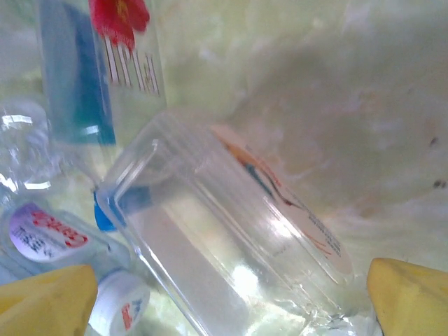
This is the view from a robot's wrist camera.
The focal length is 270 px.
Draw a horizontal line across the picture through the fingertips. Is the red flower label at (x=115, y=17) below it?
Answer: No
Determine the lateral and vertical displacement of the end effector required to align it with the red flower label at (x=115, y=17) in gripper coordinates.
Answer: Left: 5.7 cm and up: 8.4 cm
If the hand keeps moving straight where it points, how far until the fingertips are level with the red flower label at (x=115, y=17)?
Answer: Roughly 8.7 cm
